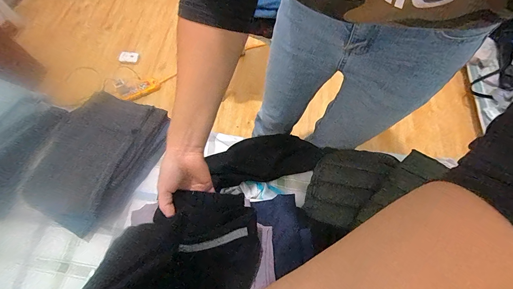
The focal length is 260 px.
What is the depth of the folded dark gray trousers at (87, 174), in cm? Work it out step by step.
Edges: (146, 104), (64, 228)
True size ≈ 33.9 cm
Size in pixels = √((146 - 64)² + (228 - 104)²) = 149 px
Distance = focal length × true size / size in pixels = 260 × 33.9 / 149 = 59.2 cm
